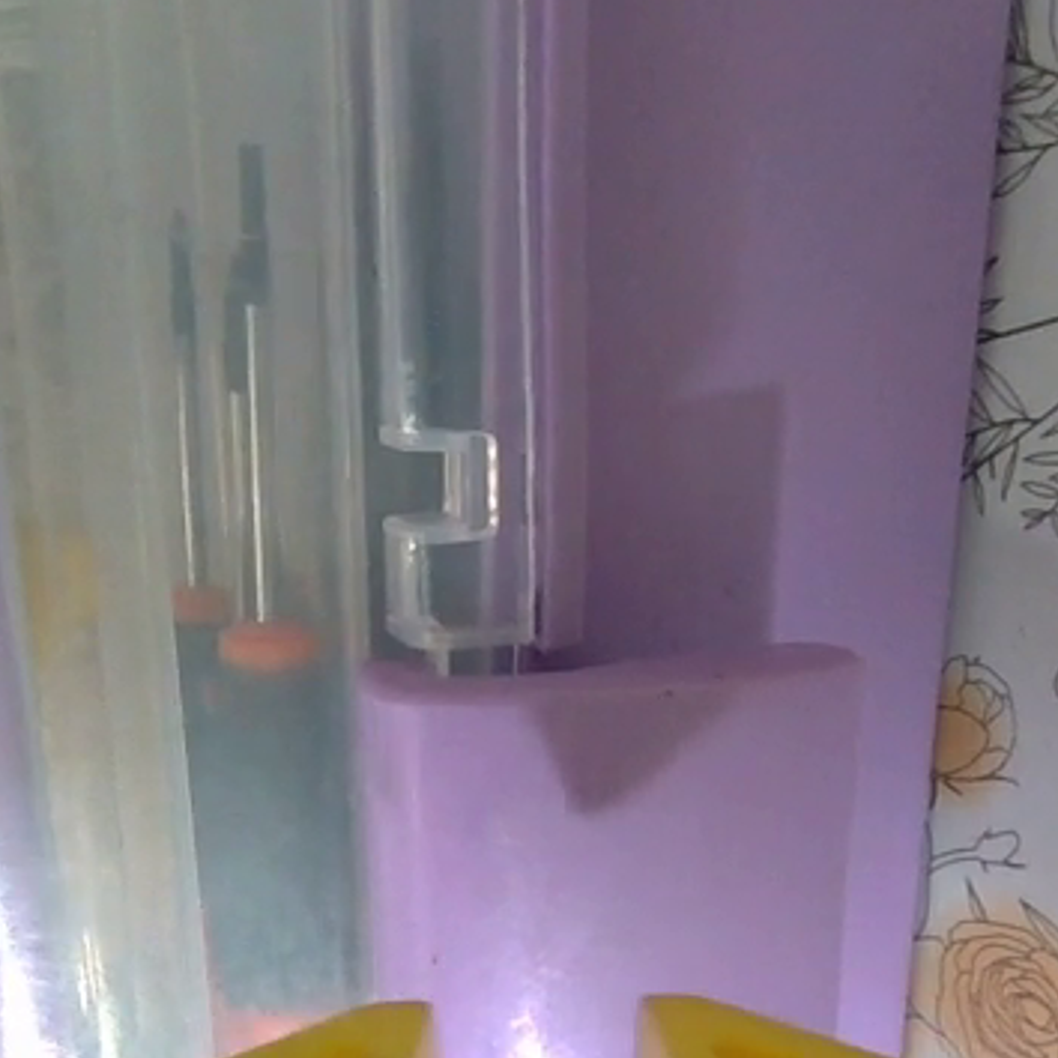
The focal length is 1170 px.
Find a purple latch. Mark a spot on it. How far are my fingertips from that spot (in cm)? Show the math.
Where the fingertips would meet: at (540, 1053), depth ≈ 9.3 cm
Purple latch: at (608, 850), depth ≈ 10.4 cm
Forward = object depth − fingertip depth = 10.4 − 9.3 = 1.1 cm
Right of the fingertips ≈ 0.6 cm
Down from the fingertips ≈ -1.4 cm
Straight-line distance = √(forward² + right² + down²) = √(1.1² + 0.6² + (-1.4)²) = 1.9 cm
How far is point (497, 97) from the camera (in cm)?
10.0
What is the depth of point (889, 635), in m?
0.151
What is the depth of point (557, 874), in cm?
10.3
